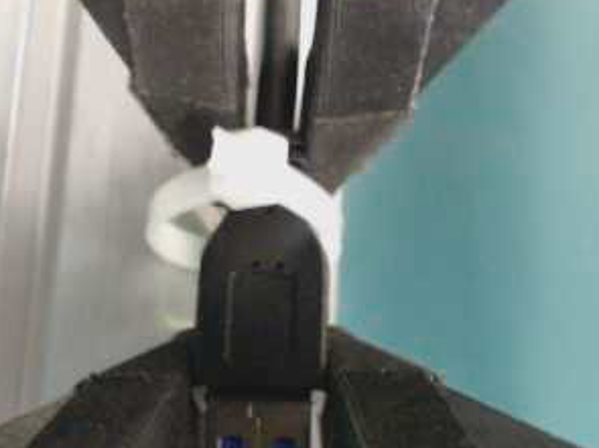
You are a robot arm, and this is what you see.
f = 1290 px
Prompt: Which of point (254, 252) or point (183, 319) is the shorter distance from the camera?
Response: point (254, 252)

Prompt: Which of point (74, 359) or point (512, 35) is the shorter distance from the camera?
Response: point (74, 359)

Prompt: Which of point (13, 78) or point (480, 73) is the shorter distance from the camera?
Response: point (13, 78)

Prompt: Camera-to-point (384, 390) range?
Response: 0.120 m

Prompt: Please determine how far apart point (480, 73) and point (512, 35) are.
Response: 0.010 m

Prompt: Determine the distance from point (183, 319) to point (74, 359).
Response: 0.017 m

